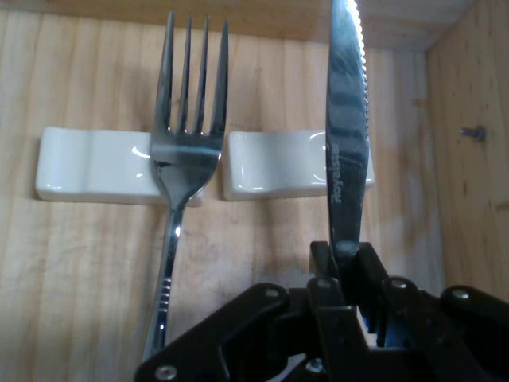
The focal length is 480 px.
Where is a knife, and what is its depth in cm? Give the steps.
Pixel: (347, 151)
Edges: (326, 138), (367, 138)
Size in the image = 367 - 326 = 41 px
True size: about 1.4 cm
Distance from the camera = focal length * true size / size in the image = 480 * 1.4 / 41 = 16.4 cm
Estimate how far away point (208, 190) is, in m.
0.237
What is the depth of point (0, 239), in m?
0.218
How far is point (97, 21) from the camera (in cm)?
25.3
